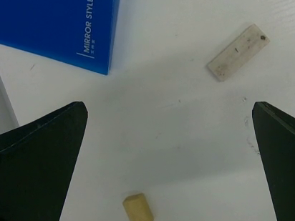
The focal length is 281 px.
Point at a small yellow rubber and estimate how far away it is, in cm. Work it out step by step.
Location: (138, 211)
Opposite edges: (127, 216), (150, 206)
Size in pixels = √((150 − 127)² + (216 − 206)²) = 25 px
True size ≈ 2.5 cm
Distance from the camera = focal length × true size ÷ size in pixels = 281 × 2.5 ÷ 25 = 28.1 cm
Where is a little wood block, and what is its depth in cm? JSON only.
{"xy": [236, 52], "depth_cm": 23.8}
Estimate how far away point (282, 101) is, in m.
0.24
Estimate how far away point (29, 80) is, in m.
0.32
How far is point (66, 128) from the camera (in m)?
0.12
